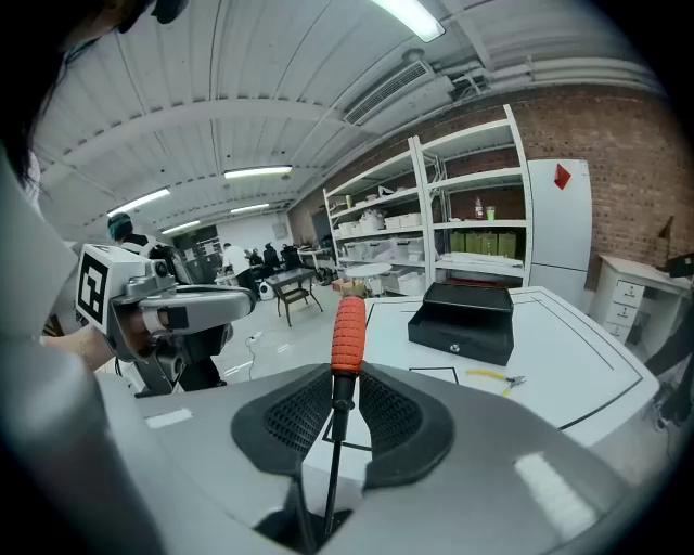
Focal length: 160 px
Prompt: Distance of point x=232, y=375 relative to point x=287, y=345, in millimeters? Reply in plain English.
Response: In the real scene, point x=287, y=345 and point x=232, y=375 are separated by 724 mm, point to point.

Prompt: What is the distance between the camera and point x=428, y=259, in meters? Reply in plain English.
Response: Seen from the camera, point x=428, y=259 lies at a depth of 1.785 m.

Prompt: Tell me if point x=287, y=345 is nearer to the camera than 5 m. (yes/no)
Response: yes

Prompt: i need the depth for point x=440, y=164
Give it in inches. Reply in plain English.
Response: In this image, the depth of point x=440, y=164 is roughly 68.1 in.

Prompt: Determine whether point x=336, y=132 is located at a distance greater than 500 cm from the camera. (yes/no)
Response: no

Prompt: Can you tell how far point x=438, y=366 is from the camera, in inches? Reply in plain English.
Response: Point x=438, y=366 is at a depth of 12.4 in.

